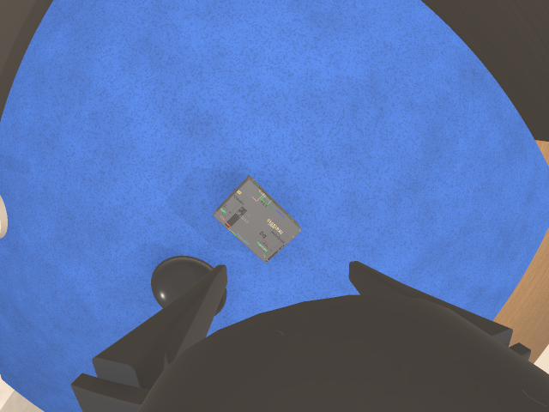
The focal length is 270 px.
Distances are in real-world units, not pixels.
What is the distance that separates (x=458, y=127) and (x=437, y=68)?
0.084 meters

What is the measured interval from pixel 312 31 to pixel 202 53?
0.406ft

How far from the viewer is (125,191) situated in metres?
0.282

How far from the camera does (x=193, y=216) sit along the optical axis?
29.6 centimetres

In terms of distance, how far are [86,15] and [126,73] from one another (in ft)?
0.389

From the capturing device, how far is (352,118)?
281 millimetres

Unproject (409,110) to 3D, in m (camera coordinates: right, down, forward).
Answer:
(0.164, -0.116, 0.283)

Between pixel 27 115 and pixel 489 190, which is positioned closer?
pixel 27 115

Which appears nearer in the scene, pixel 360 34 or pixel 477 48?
pixel 360 34

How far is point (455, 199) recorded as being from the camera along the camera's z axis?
1.042 ft

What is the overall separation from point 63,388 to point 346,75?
791 mm

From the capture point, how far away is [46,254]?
0.292 m

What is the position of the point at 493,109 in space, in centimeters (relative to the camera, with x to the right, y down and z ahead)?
(32.7, -14.4, 28.8)

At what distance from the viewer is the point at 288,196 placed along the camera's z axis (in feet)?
0.979

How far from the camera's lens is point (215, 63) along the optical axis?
0.256 meters

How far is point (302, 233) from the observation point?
0.311 metres

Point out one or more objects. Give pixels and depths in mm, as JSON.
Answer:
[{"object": "box", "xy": [256, 220], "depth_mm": 275}, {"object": "bowl", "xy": [179, 278], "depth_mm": 310}]

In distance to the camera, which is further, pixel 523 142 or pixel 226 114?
pixel 523 142
